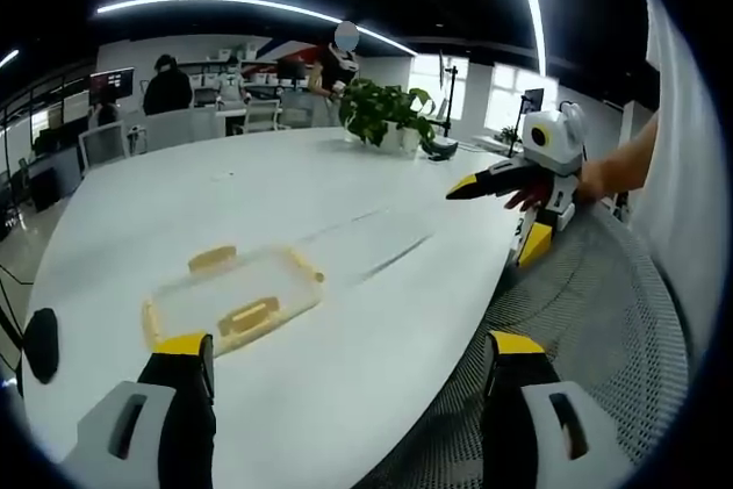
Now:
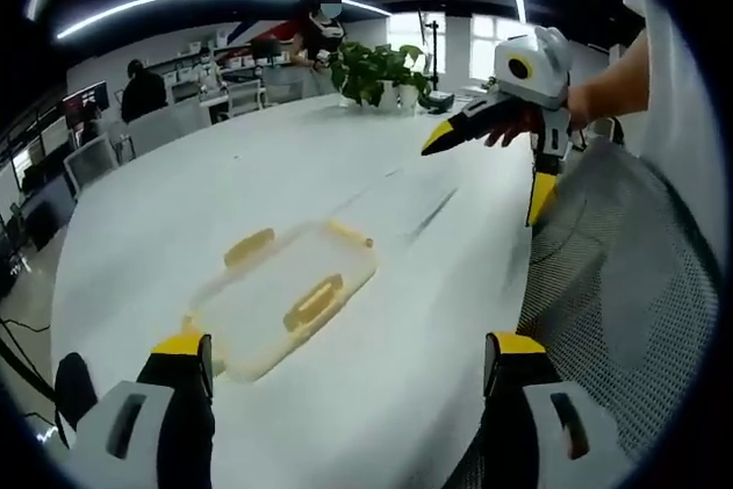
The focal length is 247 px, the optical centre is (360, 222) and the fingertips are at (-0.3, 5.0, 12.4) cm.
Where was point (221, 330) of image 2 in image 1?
[170, 320]
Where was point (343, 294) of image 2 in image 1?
[279, 316]
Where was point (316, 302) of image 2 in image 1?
[249, 316]
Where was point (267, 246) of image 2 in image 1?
[227, 262]
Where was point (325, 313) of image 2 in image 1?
[259, 328]
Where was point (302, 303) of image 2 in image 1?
[236, 314]
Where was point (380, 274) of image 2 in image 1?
[322, 306]
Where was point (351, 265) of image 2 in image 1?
[294, 293]
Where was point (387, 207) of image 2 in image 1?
[350, 246]
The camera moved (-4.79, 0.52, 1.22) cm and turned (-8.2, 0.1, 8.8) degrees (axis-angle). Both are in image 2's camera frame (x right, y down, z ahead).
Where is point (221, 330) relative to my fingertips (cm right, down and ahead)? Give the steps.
Match in image 1: (170, 320)
Lens distortion: too large to triangulate
Depth by eye ≈ 17.2 cm
Right of the camera ≈ -11.9 cm
Down from the camera ≈ 9.2 cm
Offset = (right, down, depth) - fingertips = (-11.9, 9.2, 17.2) - (-0.3, 5.0, 12.4) = (-11.6, 4.2, 4.8) cm
Would closing now pinch that exact spot? no
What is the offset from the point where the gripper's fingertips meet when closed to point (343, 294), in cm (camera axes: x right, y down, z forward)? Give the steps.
Match in image 1: (279, 316)
Lens distortion: too large to triangulate
Depth by eye ≈ 20.0 cm
Right of the camera ≈ -1.4 cm
Down from the camera ≈ 6.0 cm
Offset = (right, down, depth) - fingertips = (-1.4, 6.0, 20.0) - (-0.3, 5.0, 12.4) = (-1.1, 1.0, 7.6) cm
Would closing now pinch that exact spot? no
